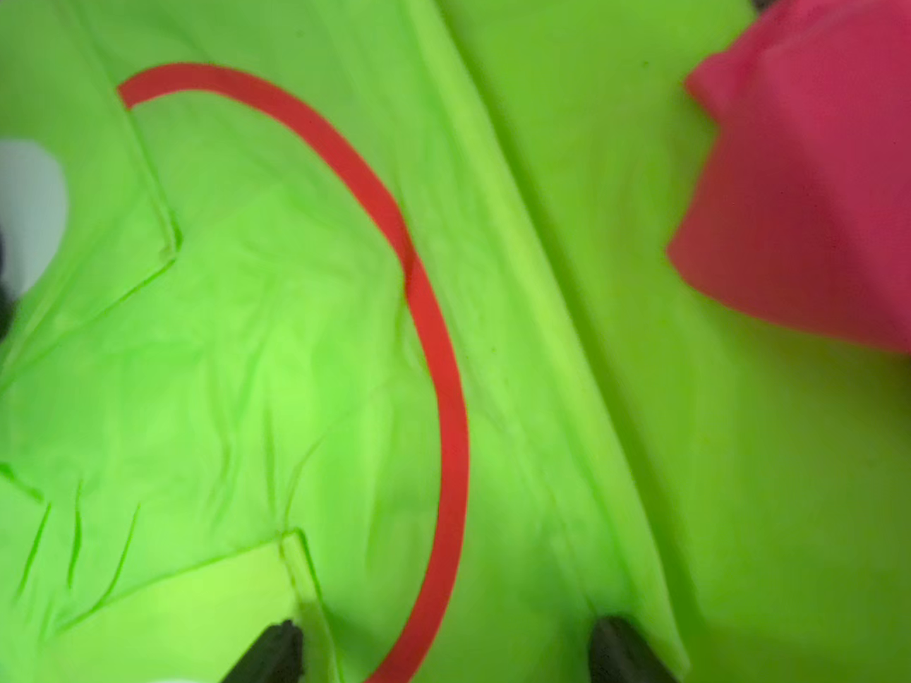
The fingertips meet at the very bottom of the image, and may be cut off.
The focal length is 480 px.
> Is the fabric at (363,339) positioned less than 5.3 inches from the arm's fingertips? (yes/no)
Yes
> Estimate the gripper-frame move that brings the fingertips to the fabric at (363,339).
Left 0.7 inches / up 1.9 inches / forward 1.4 inches
